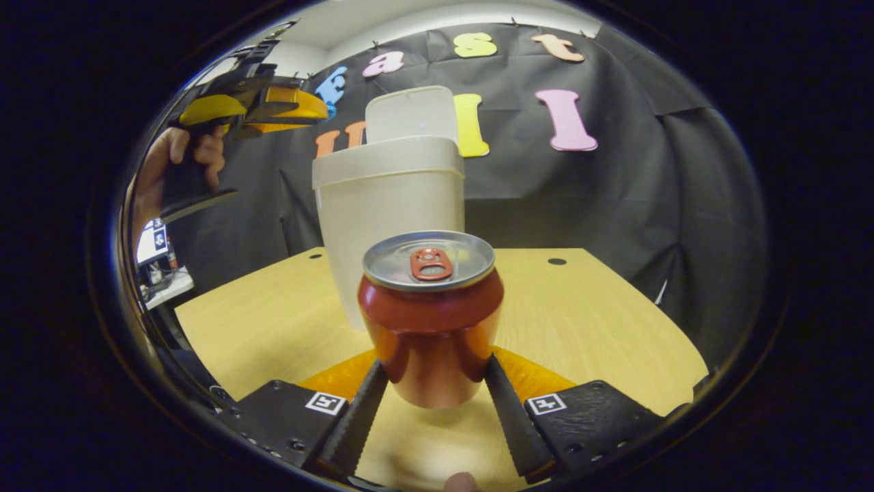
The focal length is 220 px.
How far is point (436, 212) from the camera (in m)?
0.249
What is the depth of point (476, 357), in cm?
9.3
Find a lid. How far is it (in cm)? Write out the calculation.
Location: (426, 260)
Edges: (362, 261), (494, 261)
Size in the image = 494 − 362 = 132 px
Actual size ≈ 5.5 cm
Distance = focal length × actual size ÷ size in the image = 220 × 5.5 ÷ 132 = 9.2 cm
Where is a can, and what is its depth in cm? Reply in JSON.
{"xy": [432, 288], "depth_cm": 7.4}
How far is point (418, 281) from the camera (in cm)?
7.7
